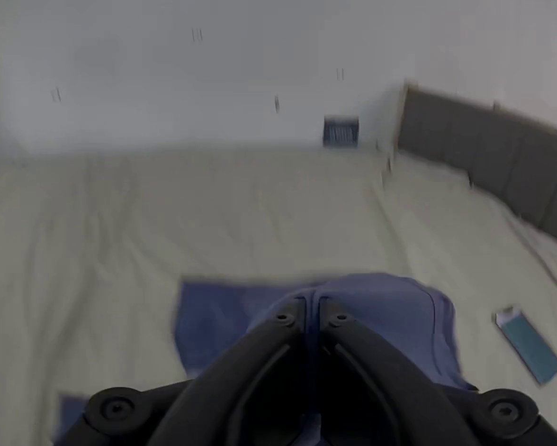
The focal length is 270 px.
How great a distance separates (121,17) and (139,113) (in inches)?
15.89

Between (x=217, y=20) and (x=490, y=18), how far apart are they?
152.5cm

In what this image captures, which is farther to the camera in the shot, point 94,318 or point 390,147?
point 390,147

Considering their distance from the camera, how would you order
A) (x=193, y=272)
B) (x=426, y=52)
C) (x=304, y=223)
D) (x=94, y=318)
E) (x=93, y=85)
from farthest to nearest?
(x=426, y=52) → (x=93, y=85) → (x=304, y=223) → (x=193, y=272) → (x=94, y=318)

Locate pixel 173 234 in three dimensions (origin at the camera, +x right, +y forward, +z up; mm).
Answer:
(-204, 504, -27)

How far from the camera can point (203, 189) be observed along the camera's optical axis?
2.185 ft

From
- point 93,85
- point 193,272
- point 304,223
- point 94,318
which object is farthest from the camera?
point 93,85

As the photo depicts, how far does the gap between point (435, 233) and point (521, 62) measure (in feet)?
5.767

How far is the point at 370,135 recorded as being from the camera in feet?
3.904

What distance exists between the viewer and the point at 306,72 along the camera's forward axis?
3.213 ft

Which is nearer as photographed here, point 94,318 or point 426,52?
point 94,318

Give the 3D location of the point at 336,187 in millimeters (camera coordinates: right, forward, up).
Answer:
(159, 715, 95)

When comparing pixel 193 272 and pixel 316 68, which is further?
pixel 316 68

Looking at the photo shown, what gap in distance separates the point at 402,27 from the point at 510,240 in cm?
103.7

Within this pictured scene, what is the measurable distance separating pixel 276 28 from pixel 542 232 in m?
1.135

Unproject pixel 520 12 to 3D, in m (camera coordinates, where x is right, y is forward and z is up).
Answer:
(1.563, 0.860, 1.324)

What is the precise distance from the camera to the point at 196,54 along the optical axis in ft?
2.830

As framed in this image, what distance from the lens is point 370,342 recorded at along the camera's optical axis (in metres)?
0.077

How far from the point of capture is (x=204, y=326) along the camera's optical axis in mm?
344

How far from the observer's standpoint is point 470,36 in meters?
0.955

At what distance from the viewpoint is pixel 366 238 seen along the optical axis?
522 mm

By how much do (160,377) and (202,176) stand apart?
0.560 m

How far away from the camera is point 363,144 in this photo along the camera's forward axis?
113.5cm
